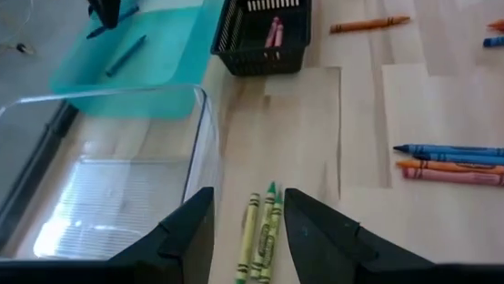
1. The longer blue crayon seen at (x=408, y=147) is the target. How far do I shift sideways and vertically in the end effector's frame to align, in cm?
right by 16.1cm, then down by 3.7cm
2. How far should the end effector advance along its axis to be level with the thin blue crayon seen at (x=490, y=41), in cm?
23.5cm
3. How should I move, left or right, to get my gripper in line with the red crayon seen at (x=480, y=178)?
right
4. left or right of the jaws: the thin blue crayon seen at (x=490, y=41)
right
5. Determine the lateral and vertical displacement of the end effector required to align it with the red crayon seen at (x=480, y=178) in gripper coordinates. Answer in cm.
right by 20.4cm, then down by 5.1cm
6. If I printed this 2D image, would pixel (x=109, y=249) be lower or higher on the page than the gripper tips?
lower
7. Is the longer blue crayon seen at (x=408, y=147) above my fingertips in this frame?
yep
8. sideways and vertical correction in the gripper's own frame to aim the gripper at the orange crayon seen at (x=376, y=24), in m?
right by 0.180m, then up by 0.078m
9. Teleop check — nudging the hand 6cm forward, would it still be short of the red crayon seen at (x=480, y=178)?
yep
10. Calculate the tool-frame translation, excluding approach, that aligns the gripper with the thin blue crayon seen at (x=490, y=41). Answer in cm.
right by 27.3cm, then up by 5.7cm
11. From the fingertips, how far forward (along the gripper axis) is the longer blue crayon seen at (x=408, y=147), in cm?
16.1cm
